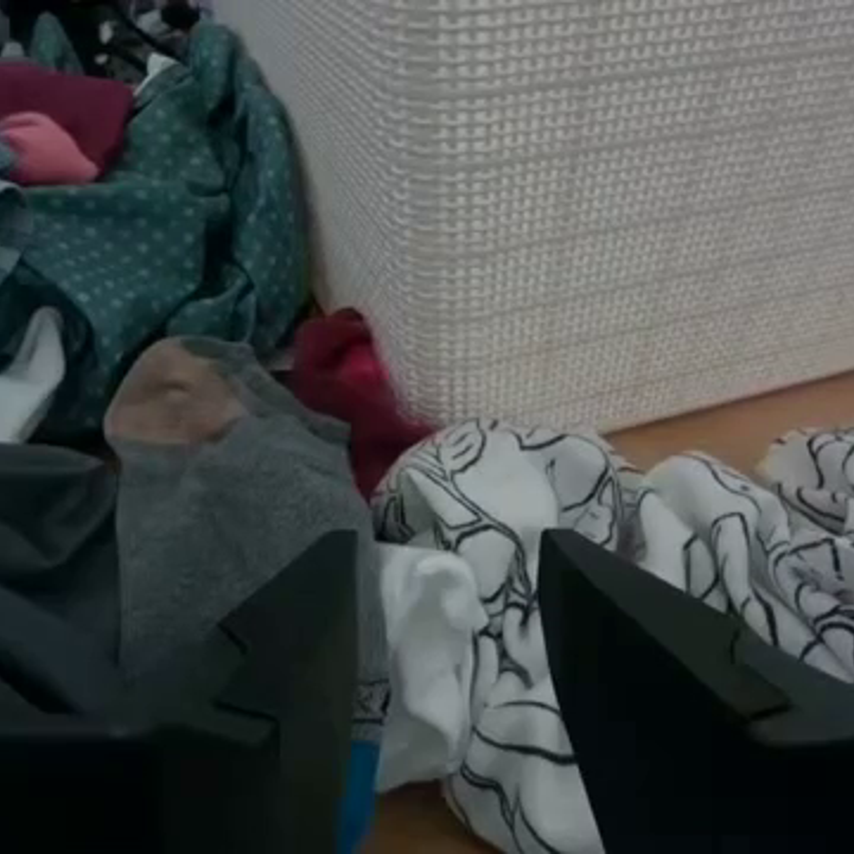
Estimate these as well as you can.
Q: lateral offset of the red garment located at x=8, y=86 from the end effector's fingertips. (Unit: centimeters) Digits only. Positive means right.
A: -16.9
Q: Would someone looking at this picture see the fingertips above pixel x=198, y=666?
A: yes
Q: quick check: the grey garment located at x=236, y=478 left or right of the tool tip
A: left
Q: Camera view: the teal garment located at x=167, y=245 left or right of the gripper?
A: left
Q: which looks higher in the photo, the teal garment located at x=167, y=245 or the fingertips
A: the teal garment located at x=167, y=245
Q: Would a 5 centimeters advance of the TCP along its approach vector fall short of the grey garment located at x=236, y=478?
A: yes
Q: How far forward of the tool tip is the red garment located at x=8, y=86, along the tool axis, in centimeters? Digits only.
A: 25.8
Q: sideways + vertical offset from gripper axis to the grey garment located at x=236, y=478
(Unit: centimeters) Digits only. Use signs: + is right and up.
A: -5.4, -3.7
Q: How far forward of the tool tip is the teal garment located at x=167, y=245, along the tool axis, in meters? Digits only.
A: 0.211
